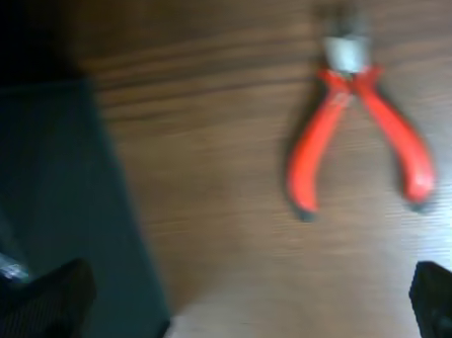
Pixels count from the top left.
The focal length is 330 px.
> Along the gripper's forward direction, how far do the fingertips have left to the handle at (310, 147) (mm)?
About 84 mm
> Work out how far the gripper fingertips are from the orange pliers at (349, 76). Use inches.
About 4.2 in
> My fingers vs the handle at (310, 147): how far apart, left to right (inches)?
1.2 in right
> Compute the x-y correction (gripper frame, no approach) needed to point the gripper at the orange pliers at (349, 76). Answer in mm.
46 mm right, 41 mm up
